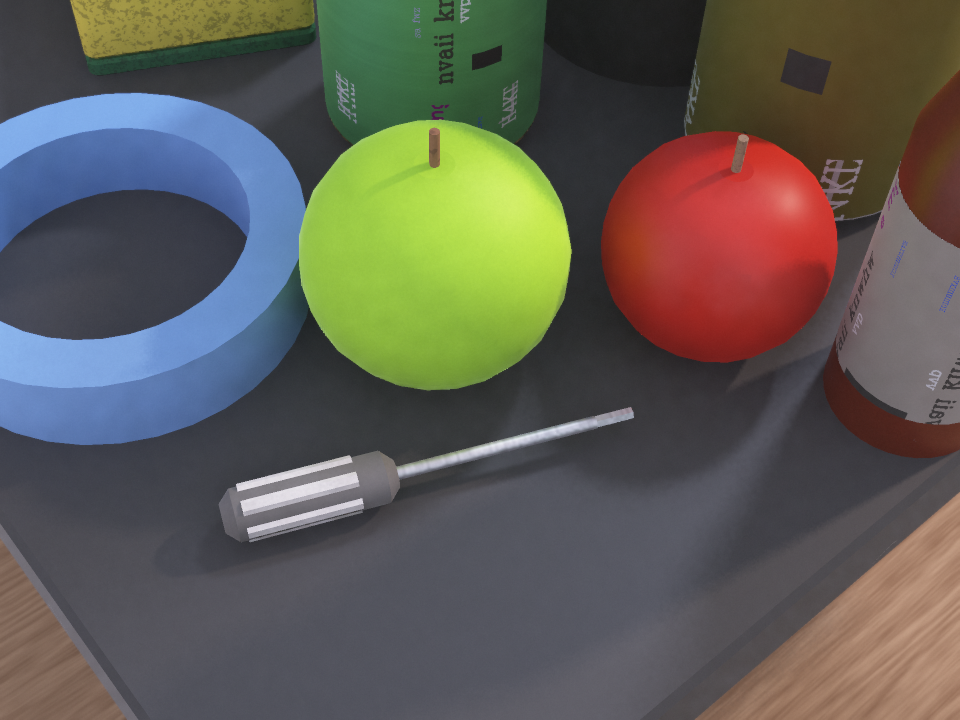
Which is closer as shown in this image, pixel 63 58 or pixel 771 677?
pixel 63 58

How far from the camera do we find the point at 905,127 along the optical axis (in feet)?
1.172

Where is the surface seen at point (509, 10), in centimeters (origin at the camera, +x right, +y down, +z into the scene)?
(0.8, -9.4, 35.7)

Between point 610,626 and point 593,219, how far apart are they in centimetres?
13.0

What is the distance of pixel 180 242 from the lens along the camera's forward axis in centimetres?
37.9

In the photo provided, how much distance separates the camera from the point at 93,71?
16.51 inches

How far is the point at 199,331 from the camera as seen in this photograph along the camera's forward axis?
328 millimetres

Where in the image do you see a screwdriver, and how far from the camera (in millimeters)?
(357, 483), 315 millimeters

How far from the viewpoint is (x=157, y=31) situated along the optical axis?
16.27 inches

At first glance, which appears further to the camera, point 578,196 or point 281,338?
point 578,196

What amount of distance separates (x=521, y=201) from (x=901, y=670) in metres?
0.753

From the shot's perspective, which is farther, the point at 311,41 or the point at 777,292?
the point at 311,41

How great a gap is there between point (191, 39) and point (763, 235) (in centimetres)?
20.1

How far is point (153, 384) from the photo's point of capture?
12.68 inches

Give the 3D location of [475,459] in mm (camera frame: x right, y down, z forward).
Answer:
(-1, 24, 328)

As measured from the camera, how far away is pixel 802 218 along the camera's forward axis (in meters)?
0.321

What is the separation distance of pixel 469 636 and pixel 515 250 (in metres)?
0.089

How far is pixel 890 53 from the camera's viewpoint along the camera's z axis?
13.15 inches
